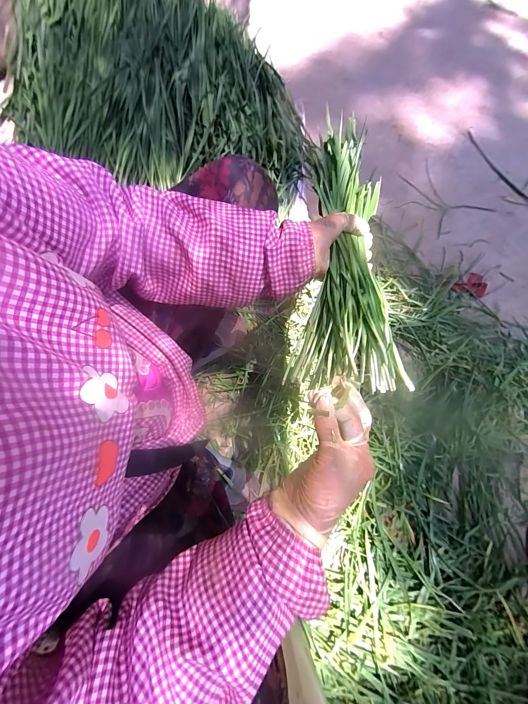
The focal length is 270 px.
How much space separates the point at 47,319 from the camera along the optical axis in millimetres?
181

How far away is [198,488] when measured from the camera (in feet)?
1.448

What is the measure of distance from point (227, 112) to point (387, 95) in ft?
2.219

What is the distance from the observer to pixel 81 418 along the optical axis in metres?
0.184

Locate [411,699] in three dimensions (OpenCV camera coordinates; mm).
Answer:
(270, 636, 495)

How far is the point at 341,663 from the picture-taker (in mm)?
496

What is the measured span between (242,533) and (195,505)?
0.188m

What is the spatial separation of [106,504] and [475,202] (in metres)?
1.099

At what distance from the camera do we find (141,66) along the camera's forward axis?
55.6 centimetres

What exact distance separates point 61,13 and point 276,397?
91.5 cm

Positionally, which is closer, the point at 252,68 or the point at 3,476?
the point at 3,476

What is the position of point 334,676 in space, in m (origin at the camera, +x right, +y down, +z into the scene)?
(0.131, 0.606, 0.503)

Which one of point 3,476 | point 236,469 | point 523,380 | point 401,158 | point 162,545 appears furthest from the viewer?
point 401,158

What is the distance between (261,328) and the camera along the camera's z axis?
26.73 inches

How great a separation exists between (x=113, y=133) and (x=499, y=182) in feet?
3.471

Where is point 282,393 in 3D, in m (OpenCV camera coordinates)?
(0.040, 0.095, 0.608)

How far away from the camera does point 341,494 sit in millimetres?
226

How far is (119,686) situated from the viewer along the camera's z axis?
19.7cm

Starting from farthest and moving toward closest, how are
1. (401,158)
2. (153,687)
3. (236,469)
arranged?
1. (401,158)
2. (236,469)
3. (153,687)

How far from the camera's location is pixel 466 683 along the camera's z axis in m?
0.494

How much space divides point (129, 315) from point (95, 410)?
17.2 centimetres

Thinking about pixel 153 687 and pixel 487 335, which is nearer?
pixel 153 687

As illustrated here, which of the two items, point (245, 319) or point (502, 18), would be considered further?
point (502, 18)
